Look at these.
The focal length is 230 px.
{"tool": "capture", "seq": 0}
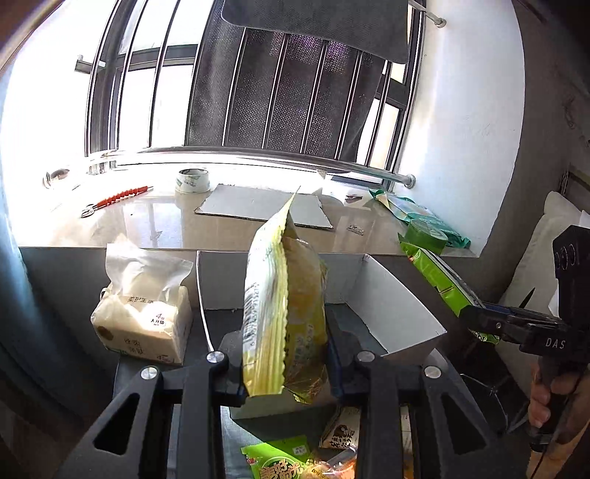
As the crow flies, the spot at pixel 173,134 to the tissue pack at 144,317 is 59.1 cm.
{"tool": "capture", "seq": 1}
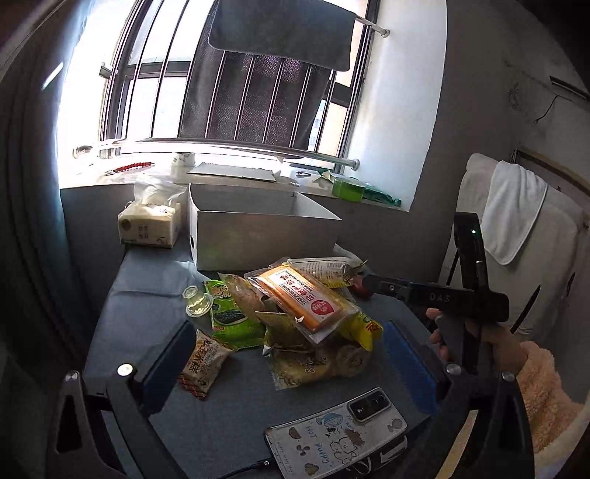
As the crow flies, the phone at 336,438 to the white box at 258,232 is 33.8 cm.
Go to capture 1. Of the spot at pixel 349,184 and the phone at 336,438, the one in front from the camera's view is the phone at 336,438.
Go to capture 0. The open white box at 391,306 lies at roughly 34.0 cm from the camera.
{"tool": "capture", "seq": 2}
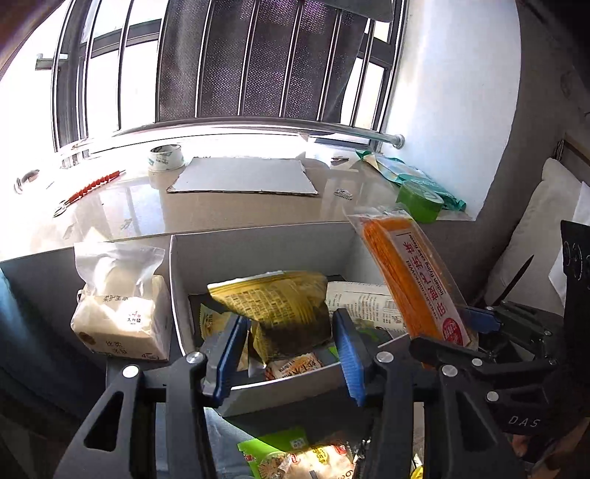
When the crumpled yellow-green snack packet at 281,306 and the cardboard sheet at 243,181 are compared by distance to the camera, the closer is the crumpled yellow-green snack packet.
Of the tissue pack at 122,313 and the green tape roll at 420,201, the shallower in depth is the tissue pack.
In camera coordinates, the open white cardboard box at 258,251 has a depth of 31.8 cm.
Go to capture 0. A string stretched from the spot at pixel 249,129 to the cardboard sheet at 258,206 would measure 32.4 cm.
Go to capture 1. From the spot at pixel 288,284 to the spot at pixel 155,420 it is 24.6 cm.
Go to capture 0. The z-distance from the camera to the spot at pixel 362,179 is 88.0 cm.
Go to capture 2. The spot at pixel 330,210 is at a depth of 36.9 cm.
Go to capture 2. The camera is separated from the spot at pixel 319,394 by 24.6 cm.
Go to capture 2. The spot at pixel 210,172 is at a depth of 43.2 cm.
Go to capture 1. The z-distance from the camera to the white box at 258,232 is 39.8 cm.
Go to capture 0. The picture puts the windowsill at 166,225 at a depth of 35.5 cm.
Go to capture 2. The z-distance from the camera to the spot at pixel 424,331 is 12.0 cm.
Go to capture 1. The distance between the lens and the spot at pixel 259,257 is 42.3 cm.
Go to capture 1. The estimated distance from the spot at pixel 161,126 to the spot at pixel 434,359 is 106.0 cm.
